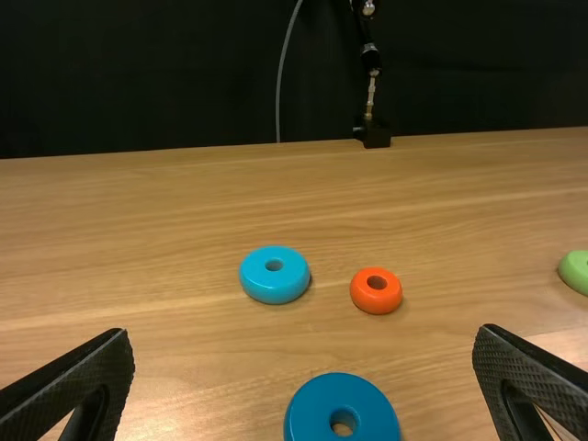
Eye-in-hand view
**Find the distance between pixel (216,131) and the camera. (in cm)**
~67.6cm.

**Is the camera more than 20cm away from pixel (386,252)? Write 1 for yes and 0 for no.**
1

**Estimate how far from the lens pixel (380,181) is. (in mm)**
~497mm.

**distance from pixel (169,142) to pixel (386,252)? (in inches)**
~18.8in.

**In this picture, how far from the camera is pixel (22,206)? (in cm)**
~42.4cm.

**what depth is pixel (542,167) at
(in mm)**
~552mm.

